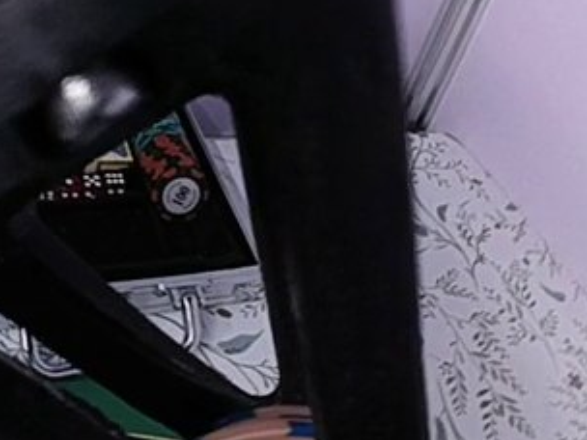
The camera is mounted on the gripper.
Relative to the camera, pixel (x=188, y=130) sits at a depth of forty-eight centimetres.
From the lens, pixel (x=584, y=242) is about fifty-four centimetres away.
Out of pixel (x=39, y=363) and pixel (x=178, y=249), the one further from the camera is pixel (x=178, y=249).
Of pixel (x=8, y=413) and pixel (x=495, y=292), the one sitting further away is pixel (x=495, y=292).
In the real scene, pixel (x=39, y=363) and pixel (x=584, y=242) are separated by forty-five centimetres, point to point.
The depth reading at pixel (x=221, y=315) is forty-one centimetres.
